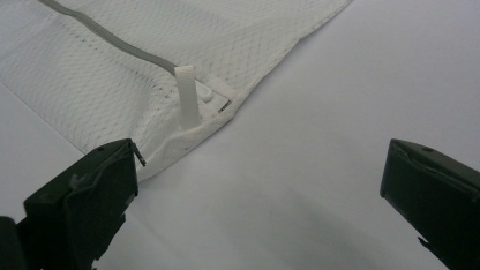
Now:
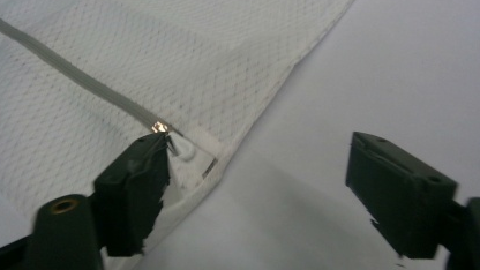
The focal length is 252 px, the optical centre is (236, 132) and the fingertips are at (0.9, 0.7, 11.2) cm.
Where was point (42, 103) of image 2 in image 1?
[86, 59]
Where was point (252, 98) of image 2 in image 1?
[263, 59]
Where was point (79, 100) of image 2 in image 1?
[117, 59]
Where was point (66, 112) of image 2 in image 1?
[106, 67]
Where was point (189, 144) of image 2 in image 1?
[209, 89]
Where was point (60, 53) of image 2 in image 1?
[104, 26]
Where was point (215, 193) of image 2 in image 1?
[227, 127]
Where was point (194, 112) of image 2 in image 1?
[214, 66]
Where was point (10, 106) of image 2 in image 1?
[62, 59]
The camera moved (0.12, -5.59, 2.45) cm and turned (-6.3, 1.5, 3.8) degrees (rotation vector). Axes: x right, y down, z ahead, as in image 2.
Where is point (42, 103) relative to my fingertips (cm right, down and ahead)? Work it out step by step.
Same point in image 1: (86, 59)
Lens distortion: small
Corrected for the turn = (86, 59) rotated by (6.3, -1.5, -3.8) degrees = (65, 37)
Parallax in y = 37 - 103 = -66 px
Pixels from centre = 37 - 132 = -95 px
Depth = (focal length × move down - pixels from centre × move ahead) / parallax = (252 × (-5.59) - (-95) × 2.45) / (-66) = (-1408.68 - (-232.75)) / (-66) = -1175.93 / (-66) = 17.8 cm
Right of the camera ≈ -13.9 cm
Down from the camera ≈ -2.1 cm
Offset = (right, down, depth) - fingertips = (-13.9, -2.1, 17.8) - (0.9, 0.7, 11.2) = (-14.8, -2.8, 6.6) cm
Between the fingers? no
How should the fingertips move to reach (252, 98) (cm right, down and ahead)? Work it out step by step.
Same point in image 1: (263, 59)
Lens distortion: small
Corrected for the turn = (263, 59) rotated by (6.3, -1.5, -3.8) degrees = (251, 27)
Parallax in y = 27 - 98 = -71 px
Pixels from centre = 27 - 132 = -105 px
Depth = (focal length × move down - pixels from centre × move ahead) / parallax = (252 × (-5.59) - (-105) × 2.45) / (-71) = (-1408.68 - (-257.25)) / (-71) = -1151.43 / (-71) = 16.2 cm
Right of the camera = (x - centre x) × depth / focal length = (252 - 236) × 16.2 / 252 = 1.0 cm
Down from the camera = (y - centre y) × depth / focal length = (98 - 132) × 16.2 / 252 = -2.2 cm
Offset = (right, down, depth) - fingertips = (1.0, -2.2, 16.2) - (0.9, 0.7, 11.2) = (0.1, -2.9, 5.0) cm
Between the fingers? no
